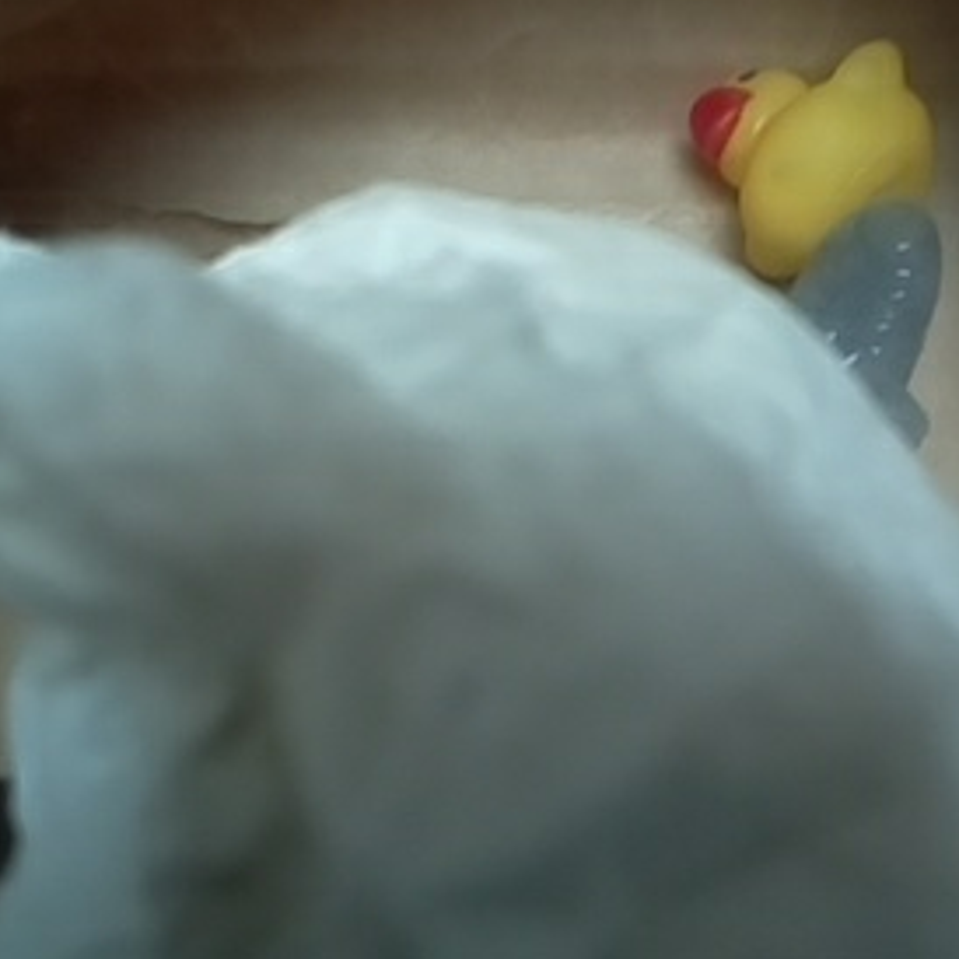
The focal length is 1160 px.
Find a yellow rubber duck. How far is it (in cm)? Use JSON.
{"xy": [813, 155], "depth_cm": 15.6}
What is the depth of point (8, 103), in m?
0.176
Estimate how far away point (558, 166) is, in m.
0.177
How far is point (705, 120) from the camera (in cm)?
16.6
